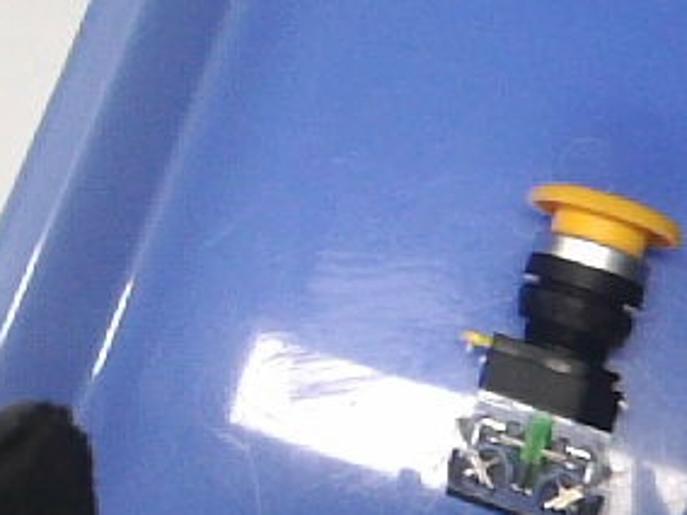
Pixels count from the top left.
1. Using depth, how far is the blue tray at pixel (204, 83) from the button at pixel (560, 363)?
[1] 0.062 m
[2] 0.043 m
[3] 0.127 m
[4] 0.088 m
[3] 0.127 m
2. Compare the blue tray at pixel (204, 83) with the button at pixel (560, 363): which one is closer to the camera?
[1] the blue tray
[2] the button
[2] the button
3. does the surface at (397, 320) exceed 0.2 m in distance from the camera
[1] No
[2] Yes
[2] Yes
4. Find the depth of the surface at (390, 110).
[1] 0.150 m
[2] 1.462 m
[3] 0.684 m
[4] 0.320 m
[4] 0.320 m
